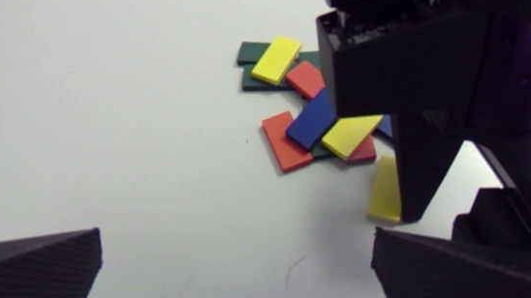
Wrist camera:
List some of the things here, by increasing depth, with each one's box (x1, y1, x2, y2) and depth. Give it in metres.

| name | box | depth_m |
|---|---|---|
| yellow block | [367, 157, 401, 224] | 0.256 |
| yellow block | [321, 115, 382, 160] | 0.279 |
| red block | [262, 111, 313, 173] | 0.284 |
| blue block | [287, 89, 337, 149] | 0.286 |
| red block | [285, 60, 325, 100] | 0.310 |
| yellow block | [251, 36, 301, 85] | 0.321 |
| green block | [236, 42, 269, 66] | 0.340 |

